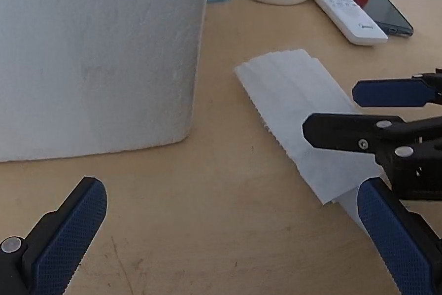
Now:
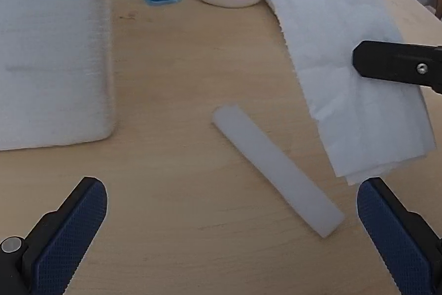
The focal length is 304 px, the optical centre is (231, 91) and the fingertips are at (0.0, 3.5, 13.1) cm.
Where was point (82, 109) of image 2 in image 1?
[160, 112]
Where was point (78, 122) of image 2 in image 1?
[153, 126]
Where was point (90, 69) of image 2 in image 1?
[180, 70]
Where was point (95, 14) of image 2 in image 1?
[193, 11]
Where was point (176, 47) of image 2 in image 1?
[235, 46]
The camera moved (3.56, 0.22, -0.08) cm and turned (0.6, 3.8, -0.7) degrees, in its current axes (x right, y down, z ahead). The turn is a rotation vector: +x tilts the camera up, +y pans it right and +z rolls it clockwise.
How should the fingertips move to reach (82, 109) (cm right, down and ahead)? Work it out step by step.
Match in image 1: (160, 112)
Lens distortion: too large to triangulate
Depth by eye ~ 15.1 cm
Right of the camera ~ -8.1 cm
Down from the camera ~ 0.9 cm
Offset = (right, down, depth) - fingertips = (-8.1, 0.9, 15.1) - (0.0, 3.5, 13.1) = (-8.1, -2.6, 2.0) cm
Would closing now pinch that exact spot? no
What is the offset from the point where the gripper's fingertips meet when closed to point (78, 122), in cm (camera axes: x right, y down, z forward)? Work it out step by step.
Match in image 1: (153, 126)
Lens distortion: too large to triangulate
Depth by eye ~ 15.7 cm
Right of the camera ~ -8.7 cm
Down from the camera ~ 1.8 cm
Offset = (right, down, depth) - fingertips = (-8.7, 1.8, 15.7) - (0.0, 3.5, 13.1) = (-8.7, -1.7, 2.6) cm
Would closing now pinch that exact spot? no
